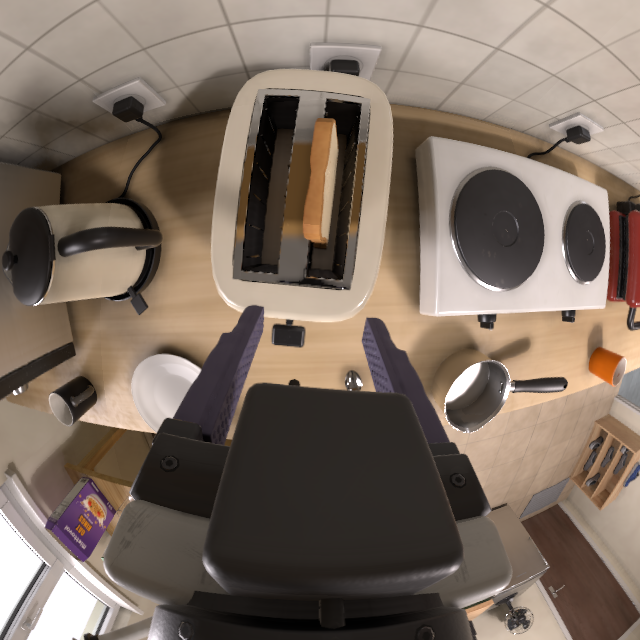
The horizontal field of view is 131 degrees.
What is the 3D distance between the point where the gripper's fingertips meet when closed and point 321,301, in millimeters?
76

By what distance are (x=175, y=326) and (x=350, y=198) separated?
364 mm

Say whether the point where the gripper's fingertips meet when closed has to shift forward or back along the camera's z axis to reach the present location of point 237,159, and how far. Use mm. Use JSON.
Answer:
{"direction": "forward", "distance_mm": 41}

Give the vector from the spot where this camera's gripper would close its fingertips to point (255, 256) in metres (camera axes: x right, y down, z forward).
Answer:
(-0.062, -0.067, 0.105)

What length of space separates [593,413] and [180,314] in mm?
3194

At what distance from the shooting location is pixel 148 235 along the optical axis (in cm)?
29.3

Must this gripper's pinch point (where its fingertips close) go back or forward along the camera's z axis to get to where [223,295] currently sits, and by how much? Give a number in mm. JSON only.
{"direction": "forward", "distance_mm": 71}

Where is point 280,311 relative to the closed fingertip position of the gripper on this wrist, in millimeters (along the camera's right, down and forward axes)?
(-31, -10, 75)

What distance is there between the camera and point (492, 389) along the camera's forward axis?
1.500 feet

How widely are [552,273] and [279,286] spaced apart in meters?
0.452

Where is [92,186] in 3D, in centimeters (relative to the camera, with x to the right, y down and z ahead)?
(-43.5, -25.5, 36.6)

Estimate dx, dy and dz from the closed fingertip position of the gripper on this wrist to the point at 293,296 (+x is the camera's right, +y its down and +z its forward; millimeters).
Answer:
(-19, -23, 72)

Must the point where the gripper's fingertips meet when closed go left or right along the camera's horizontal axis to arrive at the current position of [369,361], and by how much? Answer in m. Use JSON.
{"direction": "right", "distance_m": 0.030}

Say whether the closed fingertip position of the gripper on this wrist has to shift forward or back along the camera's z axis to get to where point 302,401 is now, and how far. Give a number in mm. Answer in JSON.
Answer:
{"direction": "back", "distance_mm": 123}

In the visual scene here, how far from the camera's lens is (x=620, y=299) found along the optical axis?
406 mm

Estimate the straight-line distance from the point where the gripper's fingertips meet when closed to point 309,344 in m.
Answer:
0.286

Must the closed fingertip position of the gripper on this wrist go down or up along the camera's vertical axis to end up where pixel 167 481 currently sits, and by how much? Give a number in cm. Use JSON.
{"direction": "down", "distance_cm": 3.2}

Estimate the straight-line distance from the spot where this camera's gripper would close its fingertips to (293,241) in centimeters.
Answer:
9.3

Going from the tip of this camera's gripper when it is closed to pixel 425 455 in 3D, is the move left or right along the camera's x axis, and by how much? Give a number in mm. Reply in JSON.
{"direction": "right", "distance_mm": 20}

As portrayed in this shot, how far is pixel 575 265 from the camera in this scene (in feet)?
1.131
